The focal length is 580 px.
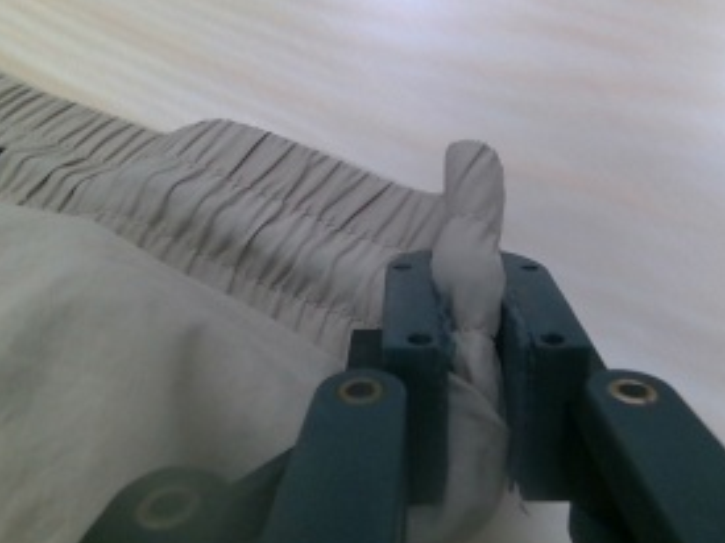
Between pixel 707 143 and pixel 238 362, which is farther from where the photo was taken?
pixel 707 143

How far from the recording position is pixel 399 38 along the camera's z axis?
6.85 inches

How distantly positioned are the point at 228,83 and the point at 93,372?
107 mm

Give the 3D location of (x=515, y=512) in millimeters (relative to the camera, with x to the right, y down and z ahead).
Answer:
(23, 37, 85)

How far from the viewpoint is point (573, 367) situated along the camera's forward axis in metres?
0.071

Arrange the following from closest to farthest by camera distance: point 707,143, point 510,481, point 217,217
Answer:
point 510,481 → point 217,217 → point 707,143

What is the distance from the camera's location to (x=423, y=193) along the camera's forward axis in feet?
0.409

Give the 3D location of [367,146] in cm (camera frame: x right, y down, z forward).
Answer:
(0.2, -3.4, 15.7)

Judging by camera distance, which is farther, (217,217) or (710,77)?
(710,77)

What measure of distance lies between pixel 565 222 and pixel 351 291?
60 millimetres

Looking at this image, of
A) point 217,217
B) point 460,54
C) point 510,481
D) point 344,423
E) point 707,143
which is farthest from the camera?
point 460,54

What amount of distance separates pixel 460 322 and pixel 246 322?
3.8cm

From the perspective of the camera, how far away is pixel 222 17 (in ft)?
0.621

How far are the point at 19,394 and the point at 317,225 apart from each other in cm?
6.0

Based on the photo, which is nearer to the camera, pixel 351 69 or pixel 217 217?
pixel 217 217

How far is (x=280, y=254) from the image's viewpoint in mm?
114

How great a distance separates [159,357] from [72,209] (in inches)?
2.33

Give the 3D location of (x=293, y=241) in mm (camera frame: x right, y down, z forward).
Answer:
(-13, -6, 115)

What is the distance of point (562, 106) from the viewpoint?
153 millimetres

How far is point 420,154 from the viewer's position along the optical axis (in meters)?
0.153

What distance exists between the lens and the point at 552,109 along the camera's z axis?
153 millimetres

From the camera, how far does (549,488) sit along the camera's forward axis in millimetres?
76

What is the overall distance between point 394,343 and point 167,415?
0.044 m
